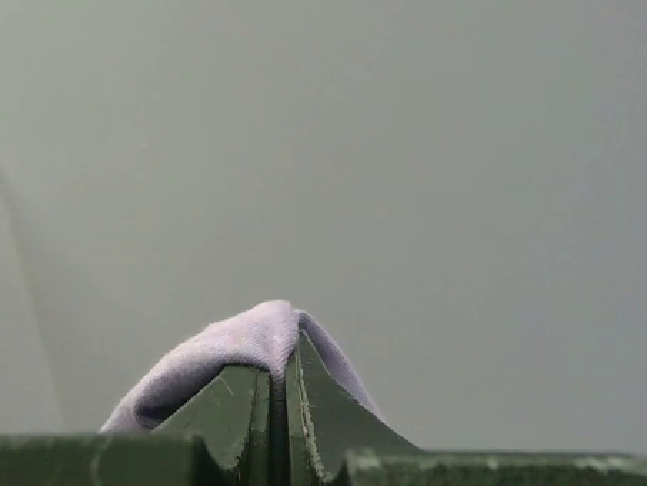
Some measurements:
What's the as-the-crow-flies distance from pixel <447, 89> to pixel <420, 398>?
[1] 32.4 centimeters
[2] 16.4 centimeters
Answer: 1
What's the range from the camera to pixel <629, 382>?
[1] 53.4 centimeters
[2] 13.0 centimeters
[3] 26.3 centimeters
Answer: 1
Pixel <577, 122>: less than 100 centimeters from camera?
[1] No
[2] Yes
Answer: 2
Which is nearer to the camera, would you say: pixel <240, 430> or pixel <447, 89>?
[1] pixel <240, 430>
[2] pixel <447, 89>
Answer: 1
Please report the distance between the lens and pixel <290, 200>.
[1] 22.5 centimeters
[2] 63.1 centimeters
[3] 105.8 centimeters
[4] 37.7 centimeters
Answer: 2
